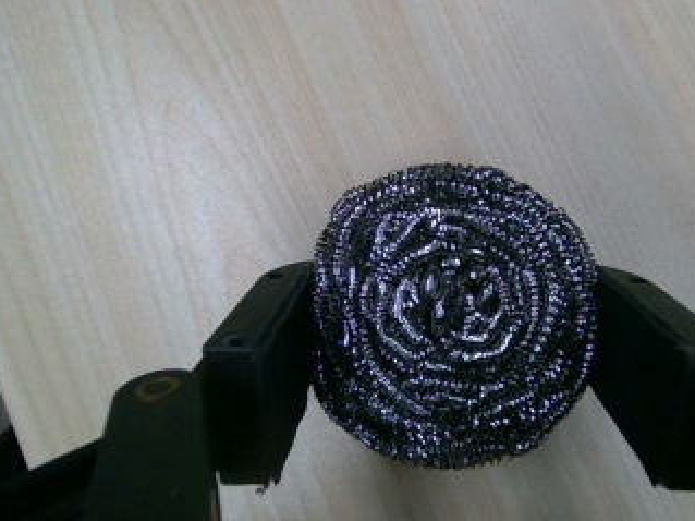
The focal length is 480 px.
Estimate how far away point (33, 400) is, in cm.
12.1
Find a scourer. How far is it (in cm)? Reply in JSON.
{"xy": [456, 304], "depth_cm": 7.0}
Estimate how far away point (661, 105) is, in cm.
12.6
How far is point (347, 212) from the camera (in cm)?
7.6
